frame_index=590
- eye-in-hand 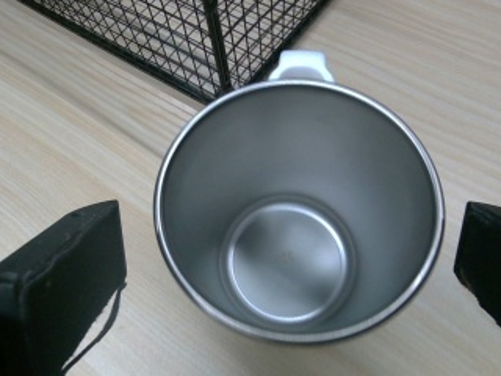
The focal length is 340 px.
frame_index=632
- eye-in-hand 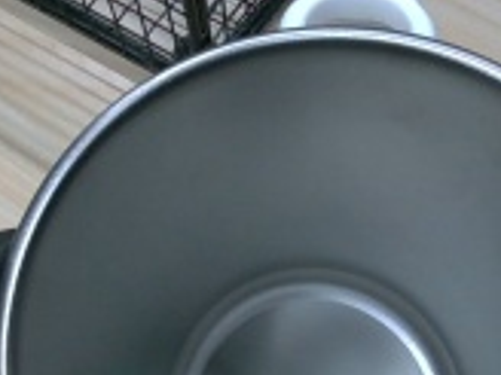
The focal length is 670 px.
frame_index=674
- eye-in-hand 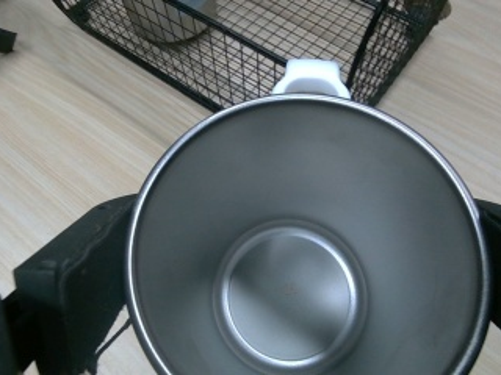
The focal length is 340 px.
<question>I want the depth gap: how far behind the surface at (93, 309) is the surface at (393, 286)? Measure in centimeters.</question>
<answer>around 2.7 centimetres</answer>
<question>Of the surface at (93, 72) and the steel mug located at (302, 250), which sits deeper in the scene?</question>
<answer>the surface at (93, 72)</answer>
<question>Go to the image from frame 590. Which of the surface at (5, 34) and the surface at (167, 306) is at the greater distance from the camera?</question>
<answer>the surface at (5, 34)</answer>
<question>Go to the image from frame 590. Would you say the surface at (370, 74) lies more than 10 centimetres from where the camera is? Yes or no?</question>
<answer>yes</answer>
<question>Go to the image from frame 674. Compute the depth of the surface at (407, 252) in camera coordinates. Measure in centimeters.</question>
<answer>around 9.3 centimetres</answer>
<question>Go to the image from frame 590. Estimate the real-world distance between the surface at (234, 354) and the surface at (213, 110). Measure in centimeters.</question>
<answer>around 13.5 centimetres</answer>
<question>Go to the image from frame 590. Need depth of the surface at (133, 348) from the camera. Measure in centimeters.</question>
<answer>around 18.4 centimetres</answer>
